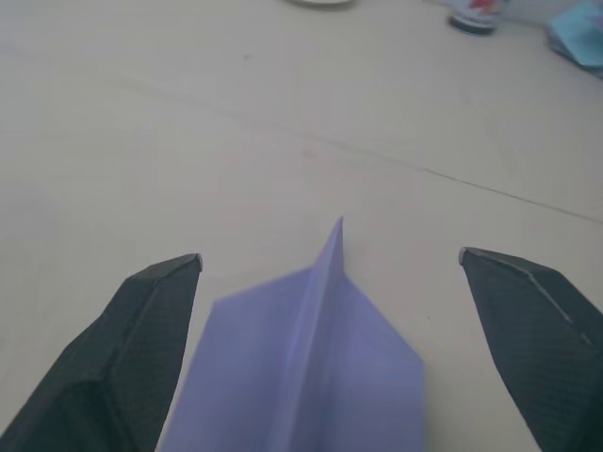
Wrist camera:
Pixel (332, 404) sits 151 millimetres from the camera.
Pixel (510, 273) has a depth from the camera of 79 millimetres.
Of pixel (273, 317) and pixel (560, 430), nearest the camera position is pixel (560, 430).
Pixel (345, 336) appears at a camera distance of 173 millimetres.
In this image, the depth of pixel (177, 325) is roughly 84 millimetres.
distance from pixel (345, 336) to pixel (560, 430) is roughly 112 millimetres
